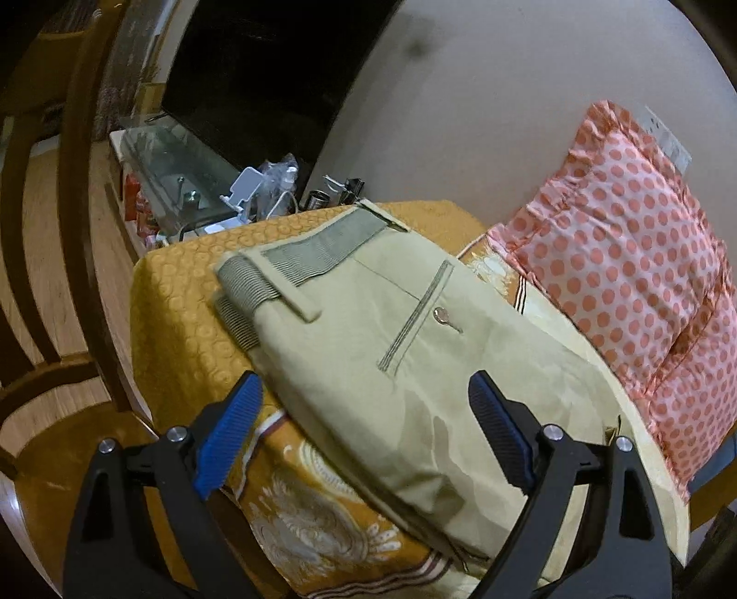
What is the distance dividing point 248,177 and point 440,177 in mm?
423

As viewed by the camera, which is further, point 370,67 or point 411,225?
point 370,67

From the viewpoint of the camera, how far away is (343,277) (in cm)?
17.5

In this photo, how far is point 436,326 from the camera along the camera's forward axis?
0.565 ft

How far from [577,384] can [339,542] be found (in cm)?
26.6

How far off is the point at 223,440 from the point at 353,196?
0.675 metres

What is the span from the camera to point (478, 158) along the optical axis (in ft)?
1.735

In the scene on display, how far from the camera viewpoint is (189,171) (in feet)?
2.581

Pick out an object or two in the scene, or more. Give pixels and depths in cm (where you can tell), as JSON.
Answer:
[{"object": "wooden chair", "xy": [69, 231]}, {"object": "orange patterned bedspread", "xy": [184, 295], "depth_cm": 12.8}, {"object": "glass stand", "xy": [180, 171]}, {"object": "buttoned back pocket", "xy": [417, 318], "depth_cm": 17.1}, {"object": "pink polka-dot pillow", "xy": [631, 277]}, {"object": "dark screen", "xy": [277, 79], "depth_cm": 50.6}]

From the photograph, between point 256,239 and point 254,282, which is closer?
point 254,282

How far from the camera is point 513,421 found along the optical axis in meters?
0.074

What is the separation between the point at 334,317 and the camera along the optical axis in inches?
5.58

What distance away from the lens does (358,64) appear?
419 mm

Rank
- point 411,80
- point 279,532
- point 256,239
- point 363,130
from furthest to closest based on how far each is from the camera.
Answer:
point 363,130, point 411,80, point 256,239, point 279,532

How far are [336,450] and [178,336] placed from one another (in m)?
0.094

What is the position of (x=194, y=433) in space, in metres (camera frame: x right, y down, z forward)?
(-0.052, 0.040, 0.067)

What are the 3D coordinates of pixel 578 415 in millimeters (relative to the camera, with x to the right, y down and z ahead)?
(206, 111, 202)

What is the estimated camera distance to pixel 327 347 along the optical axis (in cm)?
12.4
